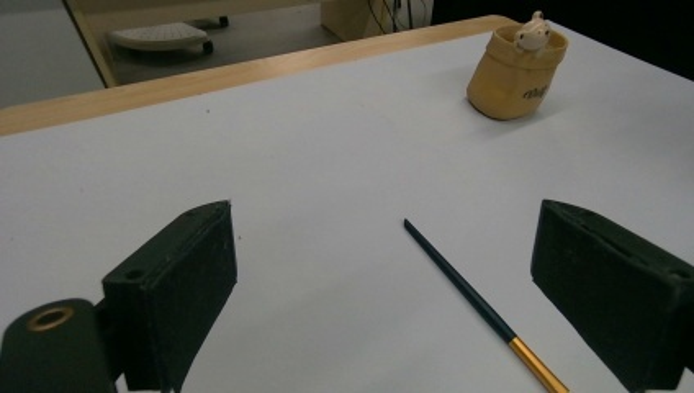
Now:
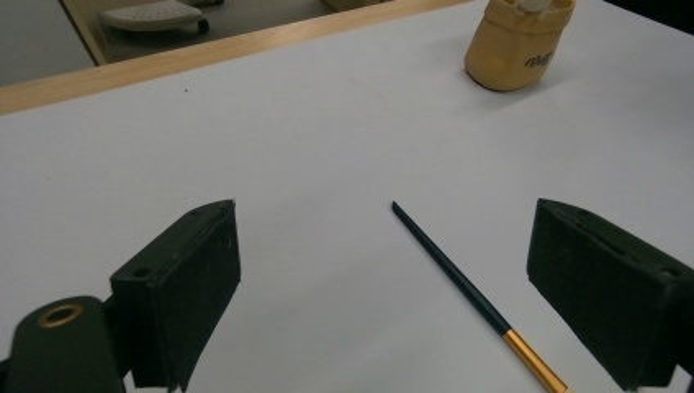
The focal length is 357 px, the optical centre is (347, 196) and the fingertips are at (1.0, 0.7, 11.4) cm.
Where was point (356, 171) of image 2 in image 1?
[364, 187]
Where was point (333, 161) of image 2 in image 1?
[342, 178]
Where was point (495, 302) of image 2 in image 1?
[500, 311]
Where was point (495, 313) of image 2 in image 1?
[500, 321]
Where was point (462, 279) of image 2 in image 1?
[469, 289]
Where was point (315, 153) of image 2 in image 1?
[326, 170]
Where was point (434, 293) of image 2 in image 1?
[442, 302]
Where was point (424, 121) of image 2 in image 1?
[430, 145]
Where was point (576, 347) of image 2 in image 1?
[583, 354]
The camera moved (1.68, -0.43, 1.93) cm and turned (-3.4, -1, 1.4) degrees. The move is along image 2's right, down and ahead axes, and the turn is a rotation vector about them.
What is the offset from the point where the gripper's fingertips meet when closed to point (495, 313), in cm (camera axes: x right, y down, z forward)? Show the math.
Same point in image 1: (500, 321)
Lens distortion: small
With the camera's turn undone = (500, 321) rotated by (3.4, 1, -1.4) degrees = (507, 295)
Parallax in y = 295 − 313 = -18 px
Pixels from centre = 295 − 196 = 99 px
Depth = (focal length × move down − pixels from centre × move ahead) ÷ parallax = (357 × (-0.43) − 99 × 1.93) ÷ (-18) = (-153.51 − 191.07) ÷ (-18) = -344.58 ÷ (-18) = 19.1 cm
Right of the camera = (x − centre x) × depth ÷ focal length = (495 − 347) × 19.1 ÷ 357 = 7.9 cm
Down from the camera = (y − centre y) × depth ÷ focal length = (313 − 196) × 19.1 ÷ 357 = 6.3 cm
From the fingertips = (right, down, depth) − fingertips = (7.9, 6.3, 19.1) − (1.0, 0.7, 11.4) = (6.9, 5.6, 7.7) cm
Is that point where the fingertips would close? no
